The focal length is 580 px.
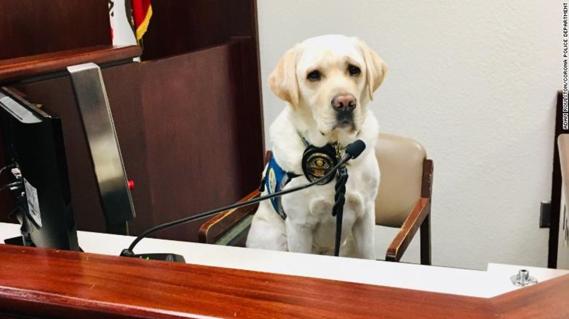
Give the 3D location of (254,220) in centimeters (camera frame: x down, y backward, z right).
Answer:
(18, -172, -9)

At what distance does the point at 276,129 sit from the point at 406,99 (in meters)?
0.99

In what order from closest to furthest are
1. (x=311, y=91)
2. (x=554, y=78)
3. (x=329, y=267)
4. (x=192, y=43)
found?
(x=329, y=267) < (x=311, y=91) < (x=554, y=78) < (x=192, y=43)

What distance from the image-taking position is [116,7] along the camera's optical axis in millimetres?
2627

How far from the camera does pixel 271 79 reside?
5.09 feet

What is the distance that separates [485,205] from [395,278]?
1728 millimetres

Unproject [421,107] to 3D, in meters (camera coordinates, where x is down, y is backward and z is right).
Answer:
(-0.22, -2.41, 0.58)

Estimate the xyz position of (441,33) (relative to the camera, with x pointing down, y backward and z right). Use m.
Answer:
(-0.51, -2.31, 0.63)

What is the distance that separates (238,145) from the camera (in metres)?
2.61

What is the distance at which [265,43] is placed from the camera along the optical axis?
2588mm

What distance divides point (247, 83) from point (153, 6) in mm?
611

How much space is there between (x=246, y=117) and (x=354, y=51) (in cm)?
116

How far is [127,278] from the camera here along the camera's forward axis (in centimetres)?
54

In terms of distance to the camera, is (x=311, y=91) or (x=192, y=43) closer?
(x=311, y=91)

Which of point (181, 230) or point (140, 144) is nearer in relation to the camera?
point (140, 144)

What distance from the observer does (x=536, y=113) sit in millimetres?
2250

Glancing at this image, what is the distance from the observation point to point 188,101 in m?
2.29

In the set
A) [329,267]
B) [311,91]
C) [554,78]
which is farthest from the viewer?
[554,78]

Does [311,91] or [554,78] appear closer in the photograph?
[311,91]

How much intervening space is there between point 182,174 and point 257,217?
686mm

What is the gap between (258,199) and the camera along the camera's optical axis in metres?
0.84

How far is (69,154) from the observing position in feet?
4.67

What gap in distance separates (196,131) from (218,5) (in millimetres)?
627
